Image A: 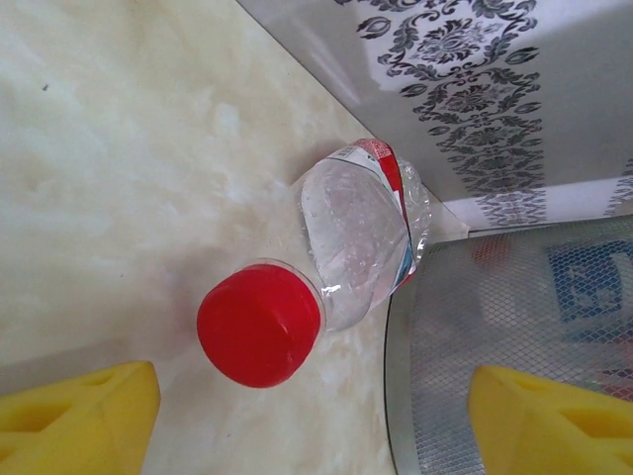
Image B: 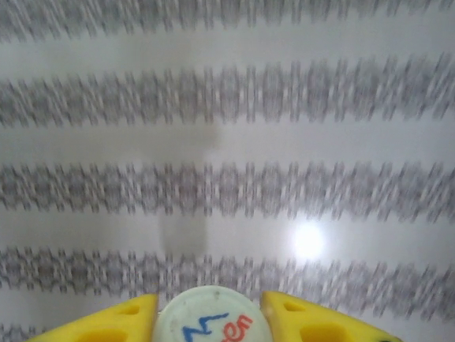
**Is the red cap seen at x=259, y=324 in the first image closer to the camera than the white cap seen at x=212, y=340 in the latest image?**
no

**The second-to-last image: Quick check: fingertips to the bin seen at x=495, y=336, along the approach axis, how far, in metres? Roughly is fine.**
0.11 meters

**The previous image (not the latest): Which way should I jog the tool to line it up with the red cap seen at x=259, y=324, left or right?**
left

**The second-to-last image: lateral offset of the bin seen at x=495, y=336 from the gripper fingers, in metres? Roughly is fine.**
0.11 meters to the right

